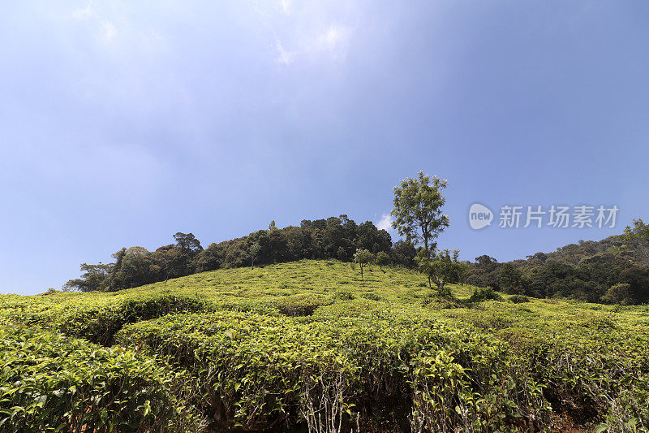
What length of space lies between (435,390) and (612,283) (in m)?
54.7

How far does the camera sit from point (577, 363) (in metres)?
4.21

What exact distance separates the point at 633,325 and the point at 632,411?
21.3 feet

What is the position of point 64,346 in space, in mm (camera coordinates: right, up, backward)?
(-3652, -1823, -3256)

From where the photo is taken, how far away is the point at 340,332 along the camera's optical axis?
5.17 metres

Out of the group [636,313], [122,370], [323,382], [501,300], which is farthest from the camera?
[501,300]

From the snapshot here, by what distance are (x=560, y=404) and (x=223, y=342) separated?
6.36 m

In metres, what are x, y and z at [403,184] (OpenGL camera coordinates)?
(7.85, 3.22, -23.00)

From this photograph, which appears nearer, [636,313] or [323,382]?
[323,382]

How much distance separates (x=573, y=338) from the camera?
498 cm

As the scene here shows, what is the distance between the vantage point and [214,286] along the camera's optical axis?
27547 mm

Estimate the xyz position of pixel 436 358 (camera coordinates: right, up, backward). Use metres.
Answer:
(1.66, -2.11, -3.45)

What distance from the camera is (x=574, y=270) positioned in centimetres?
4284

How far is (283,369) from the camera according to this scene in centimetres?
354

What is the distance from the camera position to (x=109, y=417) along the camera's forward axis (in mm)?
2354

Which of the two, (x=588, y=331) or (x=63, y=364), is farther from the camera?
(x=588, y=331)

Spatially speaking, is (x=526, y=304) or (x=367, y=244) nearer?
(x=526, y=304)

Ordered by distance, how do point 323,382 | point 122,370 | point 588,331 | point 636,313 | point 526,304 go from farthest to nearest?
point 526,304 → point 636,313 → point 588,331 → point 323,382 → point 122,370

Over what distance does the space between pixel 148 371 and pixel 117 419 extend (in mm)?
431

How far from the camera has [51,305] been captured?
7.17 meters

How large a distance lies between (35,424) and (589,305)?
102 feet

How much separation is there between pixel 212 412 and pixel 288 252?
51.8 m

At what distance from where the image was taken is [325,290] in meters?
22.4
